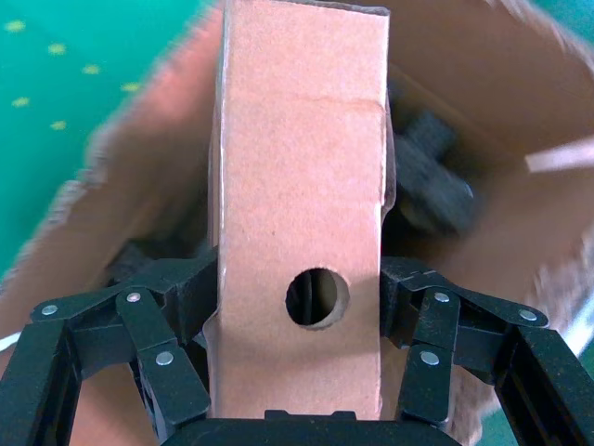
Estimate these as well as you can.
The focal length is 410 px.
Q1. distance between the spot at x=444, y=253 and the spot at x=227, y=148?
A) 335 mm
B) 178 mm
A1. A

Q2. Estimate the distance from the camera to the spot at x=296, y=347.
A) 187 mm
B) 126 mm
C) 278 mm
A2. B

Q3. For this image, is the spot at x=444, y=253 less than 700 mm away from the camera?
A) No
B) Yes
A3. B

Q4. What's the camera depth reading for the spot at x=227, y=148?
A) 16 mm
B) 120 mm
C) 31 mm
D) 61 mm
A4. B

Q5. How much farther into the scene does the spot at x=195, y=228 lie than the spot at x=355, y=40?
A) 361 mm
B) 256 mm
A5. A

